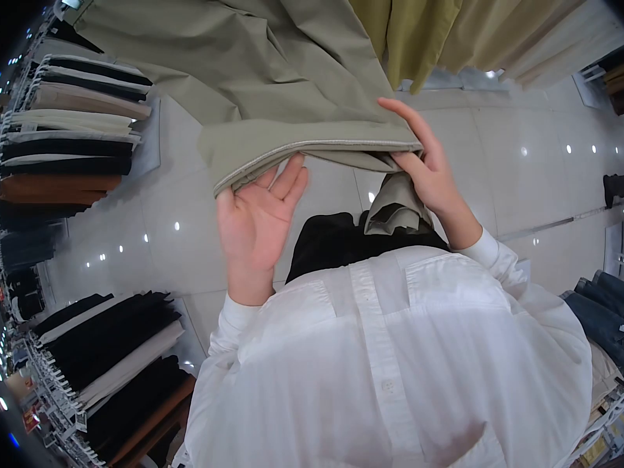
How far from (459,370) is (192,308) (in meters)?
1.971

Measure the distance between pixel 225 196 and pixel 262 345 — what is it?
0.141 metres

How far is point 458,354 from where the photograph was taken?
131 mm

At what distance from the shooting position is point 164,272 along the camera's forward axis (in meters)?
1.862

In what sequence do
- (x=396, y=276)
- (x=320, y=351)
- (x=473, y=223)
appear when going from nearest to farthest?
1. (x=320, y=351)
2. (x=396, y=276)
3. (x=473, y=223)

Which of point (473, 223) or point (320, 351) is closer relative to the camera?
point (320, 351)

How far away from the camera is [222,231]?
0.224 metres

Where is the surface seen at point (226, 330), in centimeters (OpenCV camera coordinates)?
(-12.1, 13.2, 30.0)

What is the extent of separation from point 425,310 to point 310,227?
0.637m

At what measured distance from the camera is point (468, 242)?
0.822 ft

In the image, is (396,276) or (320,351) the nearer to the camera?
(320,351)

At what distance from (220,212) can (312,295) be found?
0.382ft

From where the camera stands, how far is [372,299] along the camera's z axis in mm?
198

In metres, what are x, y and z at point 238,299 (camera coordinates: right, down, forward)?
(-0.090, 0.077, 0.272)

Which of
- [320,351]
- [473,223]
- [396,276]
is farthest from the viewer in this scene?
[473,223]

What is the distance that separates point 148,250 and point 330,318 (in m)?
2.260

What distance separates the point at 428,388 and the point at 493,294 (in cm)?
10.1

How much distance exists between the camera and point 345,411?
0.134 m

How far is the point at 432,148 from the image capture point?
206 mm

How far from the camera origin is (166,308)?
145.3 cm

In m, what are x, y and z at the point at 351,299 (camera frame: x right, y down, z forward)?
(0.034, 0.056, 0.198)

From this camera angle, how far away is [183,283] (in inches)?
68.37
